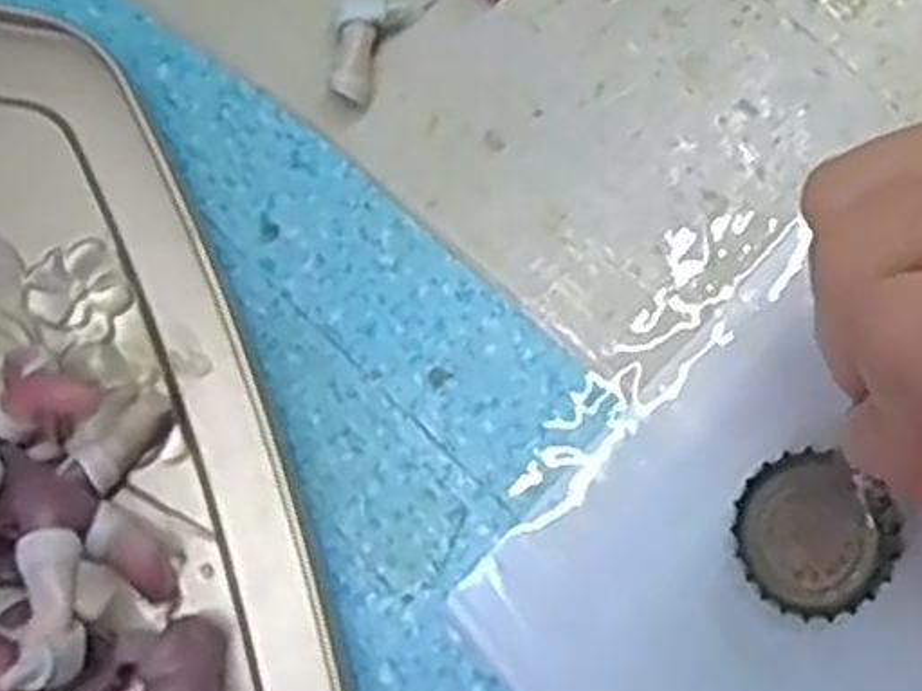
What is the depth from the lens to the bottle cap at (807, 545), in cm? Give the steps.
Edges: (810, 447), (810, 619)
True size across the line of sight ≈ 3.1 cm
Size in pixels = 619 - 447 = 172 px
Focal length ≈ 1200 px
Distance from the camera = focal length × true size / size in pixels = 1200 × 3.1 / 172 = 21.6 cm
